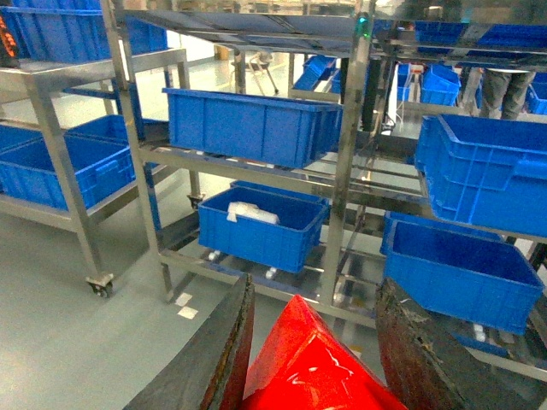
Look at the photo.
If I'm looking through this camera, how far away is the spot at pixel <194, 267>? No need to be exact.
1.2 m
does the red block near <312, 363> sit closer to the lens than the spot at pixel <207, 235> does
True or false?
True
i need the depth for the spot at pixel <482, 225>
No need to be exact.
0.7 m
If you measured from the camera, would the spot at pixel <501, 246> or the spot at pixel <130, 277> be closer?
The spot at pixel <501, 246>
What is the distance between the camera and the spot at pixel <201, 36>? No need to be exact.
1.2 m
